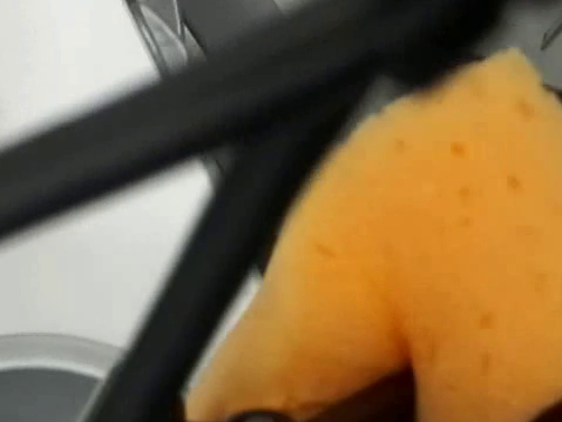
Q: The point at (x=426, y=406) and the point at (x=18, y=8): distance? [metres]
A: 0.243 m
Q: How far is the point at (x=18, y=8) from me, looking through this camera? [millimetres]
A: 315 mm
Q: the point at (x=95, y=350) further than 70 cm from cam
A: no
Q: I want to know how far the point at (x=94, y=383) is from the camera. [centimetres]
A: 29.4 cm
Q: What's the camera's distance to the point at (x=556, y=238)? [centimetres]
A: 12.5 cm
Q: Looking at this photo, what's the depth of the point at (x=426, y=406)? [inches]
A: 4.9 in
